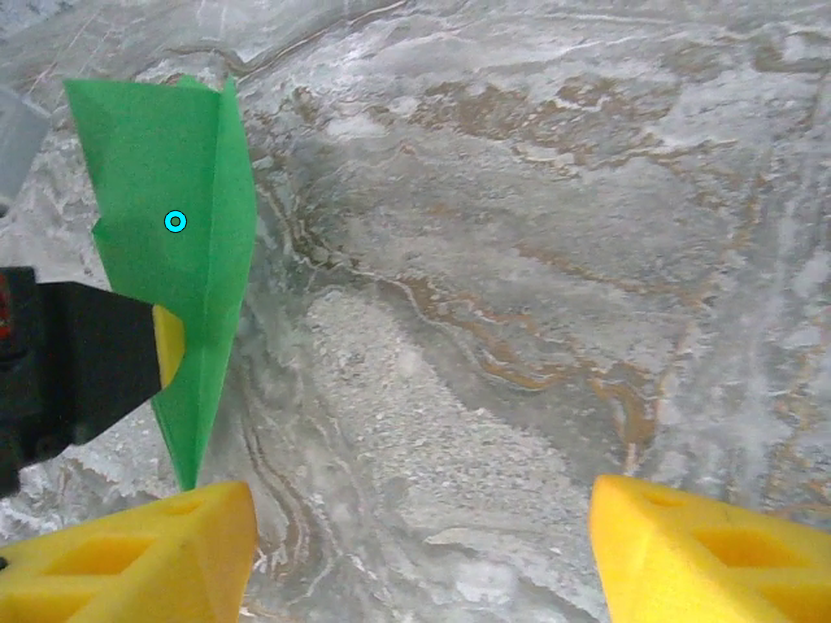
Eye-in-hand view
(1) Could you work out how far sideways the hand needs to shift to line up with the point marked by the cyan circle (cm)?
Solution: 11.1cm left
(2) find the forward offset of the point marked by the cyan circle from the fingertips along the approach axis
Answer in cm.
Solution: 15.7cm
